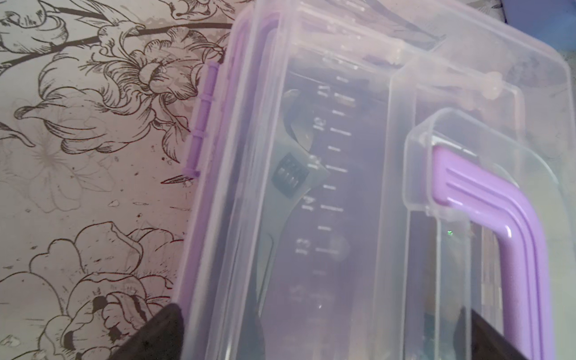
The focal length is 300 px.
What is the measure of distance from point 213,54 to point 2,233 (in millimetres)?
146

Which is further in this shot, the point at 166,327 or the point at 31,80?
the point at 31,80

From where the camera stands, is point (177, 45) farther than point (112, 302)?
Yes

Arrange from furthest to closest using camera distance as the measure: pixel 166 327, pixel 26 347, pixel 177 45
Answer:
pixel 177 45 > pixel 26 347 > pixel 166 327

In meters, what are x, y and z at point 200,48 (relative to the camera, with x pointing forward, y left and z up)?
(0.208, 0.059, 0.086)

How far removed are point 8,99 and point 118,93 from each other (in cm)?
5.2

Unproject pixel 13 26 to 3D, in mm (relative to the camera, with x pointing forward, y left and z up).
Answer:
(184, 156, 83)

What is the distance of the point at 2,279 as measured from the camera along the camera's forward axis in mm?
169

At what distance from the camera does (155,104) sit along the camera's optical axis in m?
0.197

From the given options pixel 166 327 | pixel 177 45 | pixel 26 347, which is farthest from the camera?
pixel 177 45

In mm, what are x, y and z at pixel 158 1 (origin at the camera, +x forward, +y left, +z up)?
(205, 87, 114)

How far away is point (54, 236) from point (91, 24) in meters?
0.119

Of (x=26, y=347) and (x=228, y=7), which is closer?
(x=26, y=347)

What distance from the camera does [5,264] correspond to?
0.171 m

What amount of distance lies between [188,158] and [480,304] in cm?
17.3

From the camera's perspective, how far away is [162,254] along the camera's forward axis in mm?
187

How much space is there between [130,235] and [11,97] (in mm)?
96

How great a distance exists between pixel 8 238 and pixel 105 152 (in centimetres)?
5.8

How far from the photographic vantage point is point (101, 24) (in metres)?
0.195

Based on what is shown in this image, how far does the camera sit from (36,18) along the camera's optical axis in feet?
0.614

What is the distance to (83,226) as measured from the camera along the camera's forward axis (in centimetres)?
18.0

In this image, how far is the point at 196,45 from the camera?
20.8 centimetres

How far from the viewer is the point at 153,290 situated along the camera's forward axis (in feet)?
0.605
